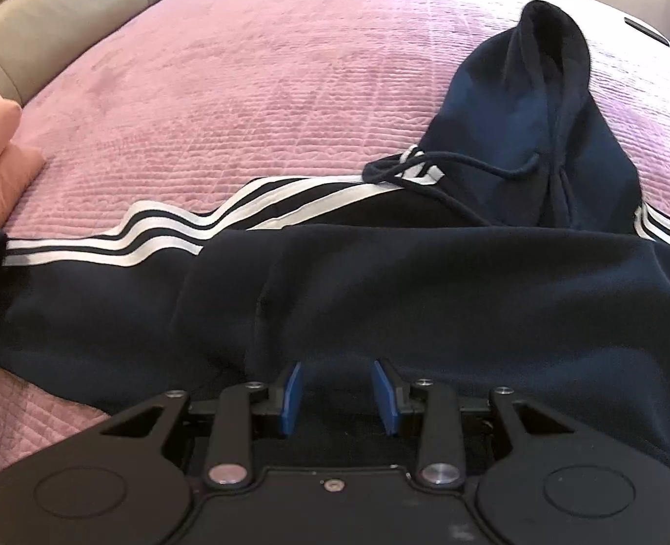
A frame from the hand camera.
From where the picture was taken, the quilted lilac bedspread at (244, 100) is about 15.4 inches away.
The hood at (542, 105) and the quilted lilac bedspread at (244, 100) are 12.7 inches apart.
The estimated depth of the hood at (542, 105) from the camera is 10.3 inches.
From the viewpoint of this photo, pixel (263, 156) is 12.7 inches away.
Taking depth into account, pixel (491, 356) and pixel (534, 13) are 15.2 inches apart.
